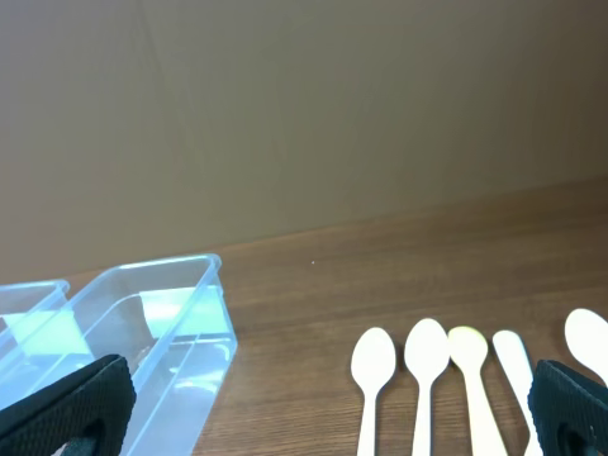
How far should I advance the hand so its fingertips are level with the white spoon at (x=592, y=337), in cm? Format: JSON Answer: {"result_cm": 18.0}
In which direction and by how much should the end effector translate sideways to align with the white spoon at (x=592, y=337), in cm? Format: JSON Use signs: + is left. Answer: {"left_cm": -20.1}
